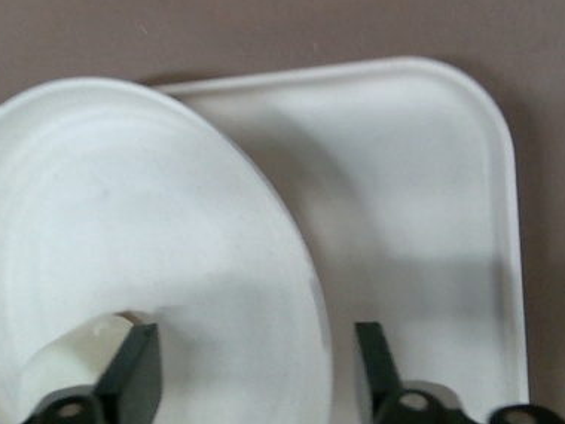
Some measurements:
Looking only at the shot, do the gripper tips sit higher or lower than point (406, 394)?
higher

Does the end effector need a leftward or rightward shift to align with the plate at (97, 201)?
left

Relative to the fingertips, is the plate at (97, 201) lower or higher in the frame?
higher

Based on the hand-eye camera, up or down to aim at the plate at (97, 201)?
up

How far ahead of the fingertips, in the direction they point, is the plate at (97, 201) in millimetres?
93

